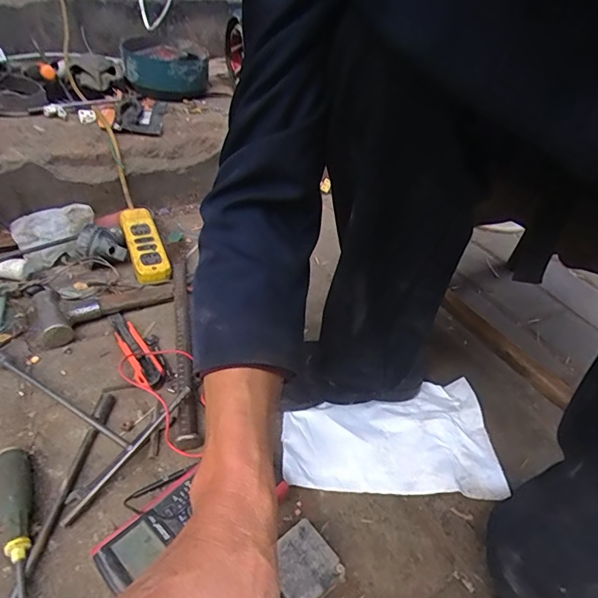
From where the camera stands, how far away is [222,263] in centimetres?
32.5

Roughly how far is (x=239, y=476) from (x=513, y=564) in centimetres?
25.8

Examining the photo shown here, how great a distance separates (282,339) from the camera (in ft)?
1.045

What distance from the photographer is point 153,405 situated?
58.2 centimetres

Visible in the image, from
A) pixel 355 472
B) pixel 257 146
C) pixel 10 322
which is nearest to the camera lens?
pixel 257 146

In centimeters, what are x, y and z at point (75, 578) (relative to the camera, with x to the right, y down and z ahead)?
(-21.1, 26.4, 42.2)

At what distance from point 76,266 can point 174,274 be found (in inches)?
6.76

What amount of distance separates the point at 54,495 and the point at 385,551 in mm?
357

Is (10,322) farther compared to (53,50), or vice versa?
(53,50)

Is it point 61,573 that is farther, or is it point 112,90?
point 112,90

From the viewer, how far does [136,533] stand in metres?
0.424

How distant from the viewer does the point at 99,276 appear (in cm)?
79.8

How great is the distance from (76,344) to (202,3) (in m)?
1.128

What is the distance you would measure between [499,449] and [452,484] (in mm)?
102

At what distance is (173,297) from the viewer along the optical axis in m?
0.743

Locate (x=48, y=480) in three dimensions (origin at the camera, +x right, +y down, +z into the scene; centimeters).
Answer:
(-27.7, 20.1, 49.3)

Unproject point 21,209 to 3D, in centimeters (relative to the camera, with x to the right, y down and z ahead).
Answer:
(-53.6, -17.3, 86.4)

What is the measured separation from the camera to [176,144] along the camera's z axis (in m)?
0.940

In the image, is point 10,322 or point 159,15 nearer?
point 10,322

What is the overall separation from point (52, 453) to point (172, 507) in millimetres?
176

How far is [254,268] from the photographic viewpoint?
1.059 feet

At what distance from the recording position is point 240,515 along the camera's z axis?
9.71 inches

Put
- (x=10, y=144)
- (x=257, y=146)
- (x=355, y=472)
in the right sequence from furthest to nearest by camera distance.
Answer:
(x=10, y=144), (x=355, y=472), (x=257, y=146)
